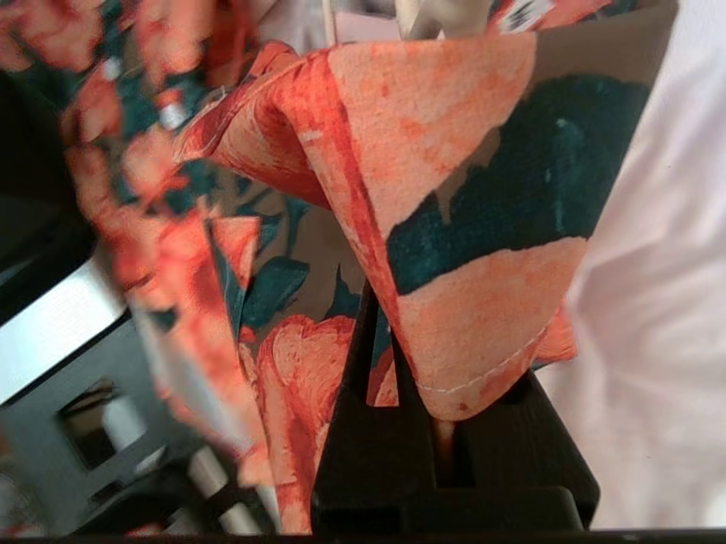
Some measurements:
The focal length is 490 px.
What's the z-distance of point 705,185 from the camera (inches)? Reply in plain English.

Close to 8.2 inches.

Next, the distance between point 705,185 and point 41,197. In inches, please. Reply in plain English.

About 17.0 inches.

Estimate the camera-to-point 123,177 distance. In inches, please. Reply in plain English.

The depth is 14.0 inches.

